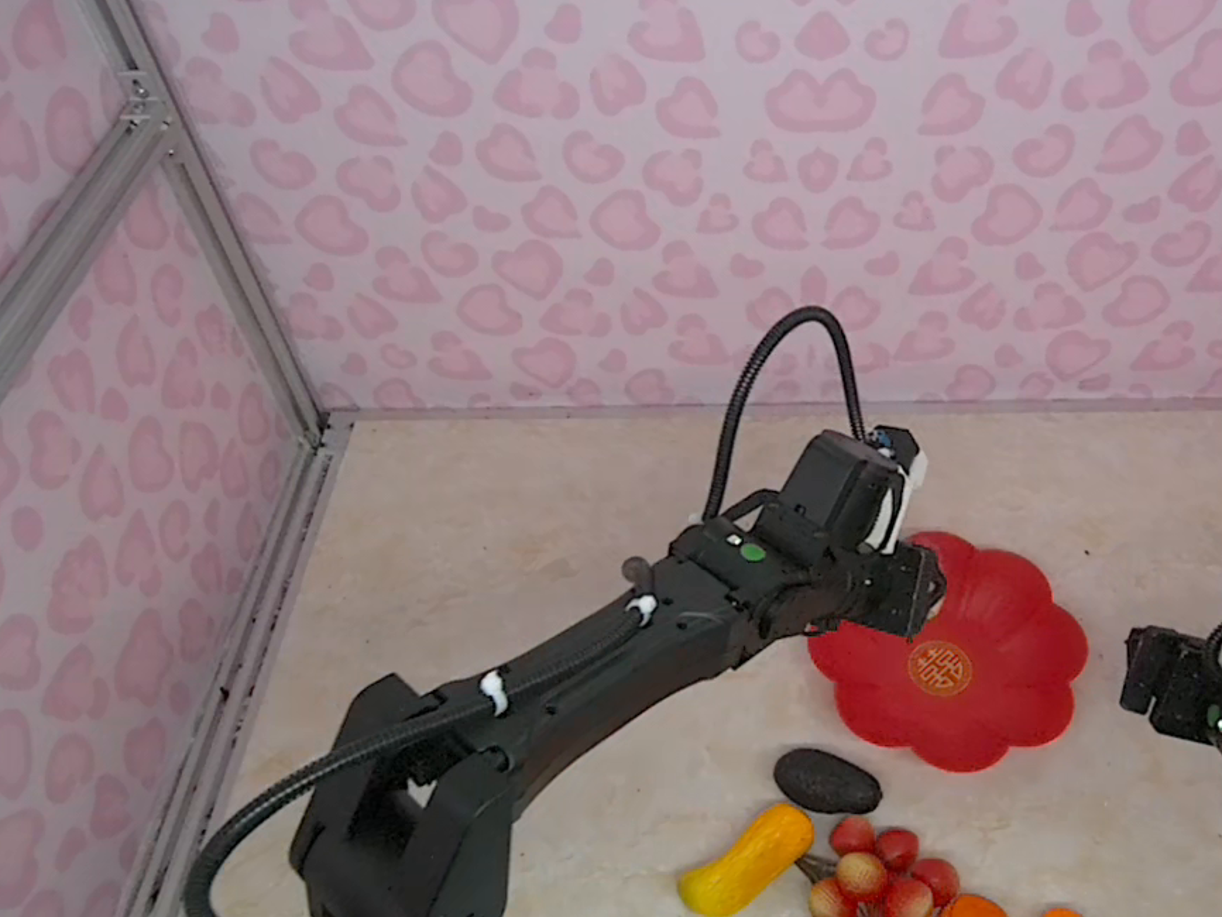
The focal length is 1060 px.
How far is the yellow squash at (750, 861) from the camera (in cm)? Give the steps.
Actual size ≈ 12.4 cm
Edge pixels: (688, 908), (812, 814)
Apparent size = √((812 − 688)² + (908 − 814)²) = 156 px
Distance = focal length × actual size ÷ apparent size = 1060 × 12.4 ÷ 156 = 84.3 cm
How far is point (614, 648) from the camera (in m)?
0.547
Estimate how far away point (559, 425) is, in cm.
123.2
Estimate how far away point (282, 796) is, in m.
0.427
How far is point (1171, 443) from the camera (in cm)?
120.8
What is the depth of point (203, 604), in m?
1.065
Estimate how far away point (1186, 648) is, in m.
0.723
